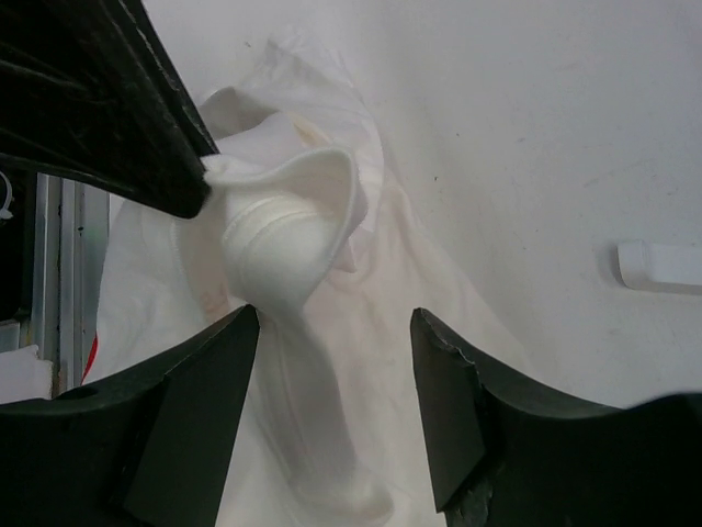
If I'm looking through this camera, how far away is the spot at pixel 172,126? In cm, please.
About 10 cm.
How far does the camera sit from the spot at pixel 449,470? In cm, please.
About 10 cm.
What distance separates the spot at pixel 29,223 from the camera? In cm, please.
About 34 cm.
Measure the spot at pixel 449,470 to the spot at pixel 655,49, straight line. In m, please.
About 0.45 m.
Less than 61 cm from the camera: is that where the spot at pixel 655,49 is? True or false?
True.
